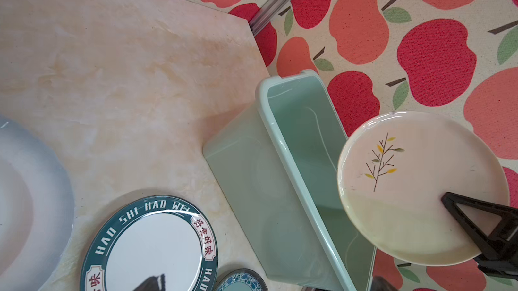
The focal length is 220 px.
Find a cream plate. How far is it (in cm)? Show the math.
Location: (410, 157)
Opposite edges: (382, 250), (457, 122)
Apparent span = √((457 − 382)² + (250 − 122)²) = 148 px
True span ≈ 20.3 cm
Depth = focal length × true span / apparent span = 220 × 20.3 / 148 = 30.2 cm
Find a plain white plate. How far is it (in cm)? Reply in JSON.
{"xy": [16, 187], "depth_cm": 22.0}
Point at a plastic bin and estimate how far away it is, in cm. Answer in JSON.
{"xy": [273, 153], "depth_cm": 31.9}
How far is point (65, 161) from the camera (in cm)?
27.2
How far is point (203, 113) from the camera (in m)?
0.452
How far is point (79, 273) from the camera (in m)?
0.253
